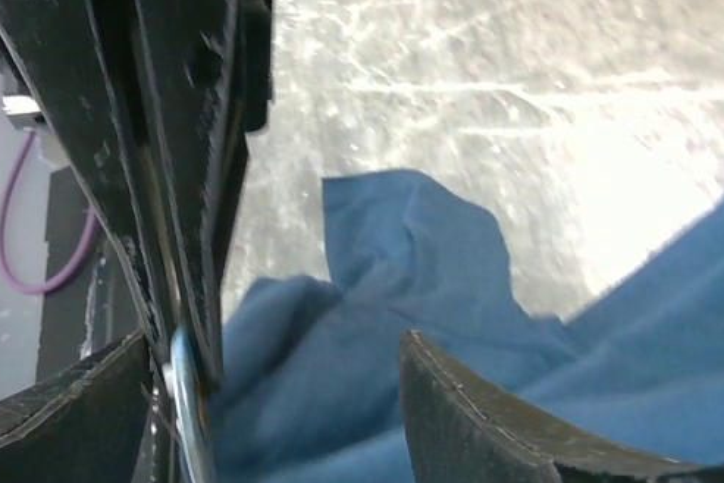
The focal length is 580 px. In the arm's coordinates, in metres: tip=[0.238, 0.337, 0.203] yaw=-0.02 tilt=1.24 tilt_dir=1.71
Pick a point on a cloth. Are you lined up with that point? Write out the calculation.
Cloth: at (639, 356)
Going straight down, the gripper lands at: (437, 409)
Gap right in the picture ≈ 0.098 m
Gap up in the picture ≈ 0.018 m
Picture right, in the arm's axes = (cos(yaw), sin(yaw)) = (cos(-0.02), sin(-0.02)) = (1.000, -0.020)
Picture up, in the arm's axes = (-sin(yaw), cos(yaw)) = (0.020, 1.000)
Move = gap right * picture right + gap up * picture up = 0.098 * (1.000, -0.020) + 0.018 * (0.020, 1.000) = (0.098, 0.016) m
Goal = tip + move = (0.238, 0.337) + (0.098, 0.016) = (0.336, 0.353) m
Length of the move = sqrt(0.098^2 + 0.016^2) = 0.099 m
Lined up (within 0.02 m)? 0.099 >= 0.02, so no
